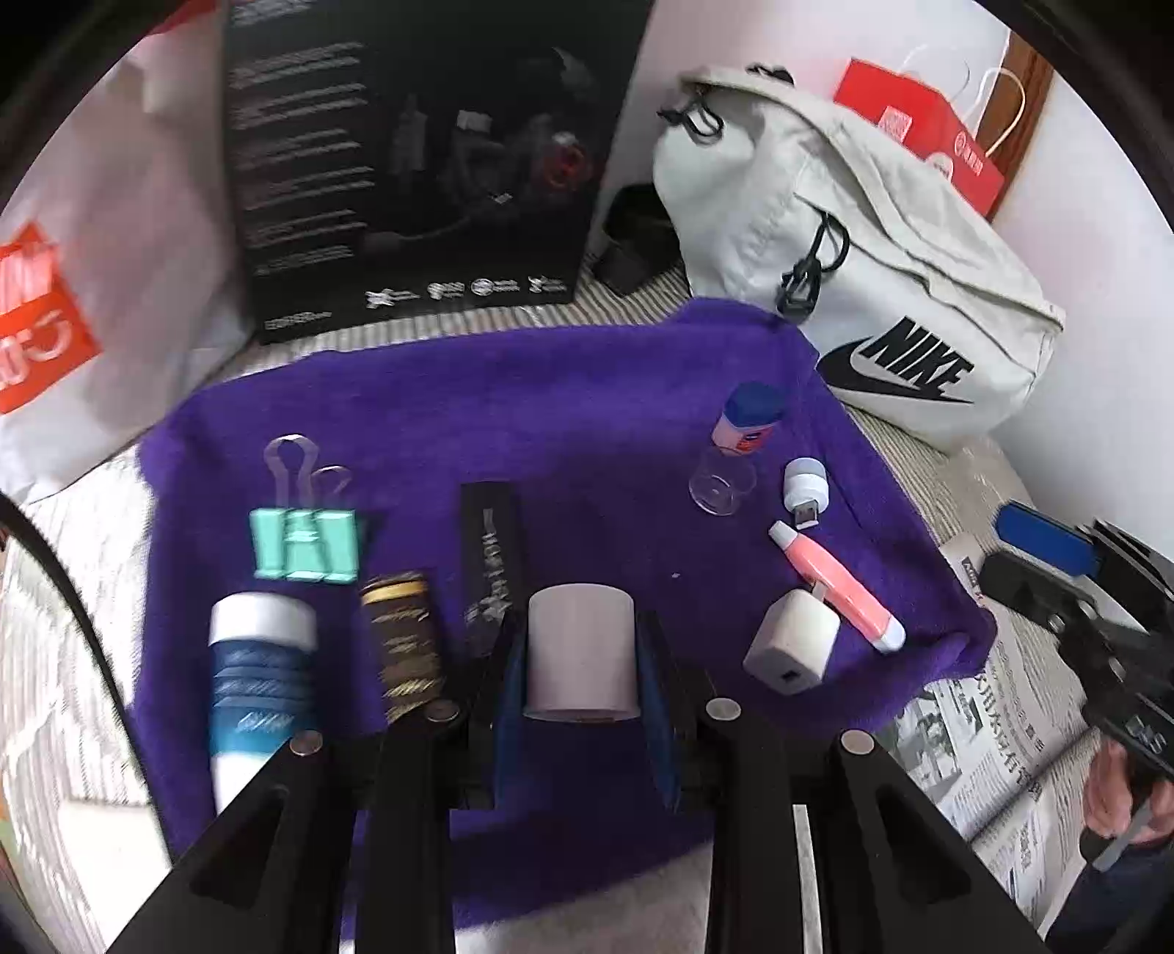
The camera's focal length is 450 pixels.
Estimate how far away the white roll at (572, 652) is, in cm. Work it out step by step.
Actual size ≈ 2.6 cm
Edge pixels: (527, 652), (635, 652)
Apparent size = 635 − 527 = 108 px
Distance = focal length × actual size ÷ apparent size = 450 × 2.6 ÷ 108 = 10.8 cm
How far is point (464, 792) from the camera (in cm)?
6.4
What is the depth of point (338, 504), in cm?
16.6
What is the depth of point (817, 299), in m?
0.217
